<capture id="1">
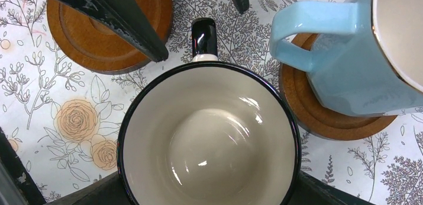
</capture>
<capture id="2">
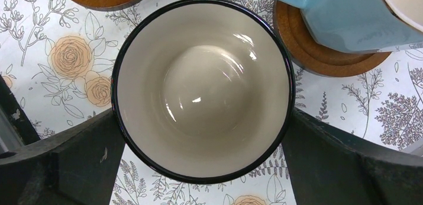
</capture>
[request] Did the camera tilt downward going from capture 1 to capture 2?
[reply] Yes
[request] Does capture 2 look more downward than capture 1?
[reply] Yes
